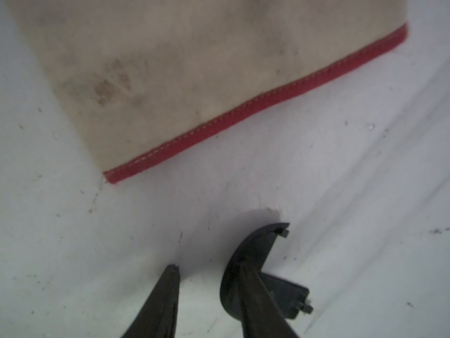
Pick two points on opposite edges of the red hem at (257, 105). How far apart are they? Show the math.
Real size ≈ 12.8 cm
Endpoints: (107, 179), (407, 33)
Size in pixels = √((407 - 107)² + (179 - 33)²) = 334 px
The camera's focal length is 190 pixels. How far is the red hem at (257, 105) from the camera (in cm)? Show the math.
Depth = focal length × real size / size in pixels = 190 × 12.8 / 334 = 7.3 cm
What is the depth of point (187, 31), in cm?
6.7
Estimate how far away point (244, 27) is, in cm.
6.7
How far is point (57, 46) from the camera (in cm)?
6.8
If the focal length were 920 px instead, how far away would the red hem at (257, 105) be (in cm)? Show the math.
Depth = focal length × real size / size in pixels = 920 × 12.8 / 334 = 35.3 cm
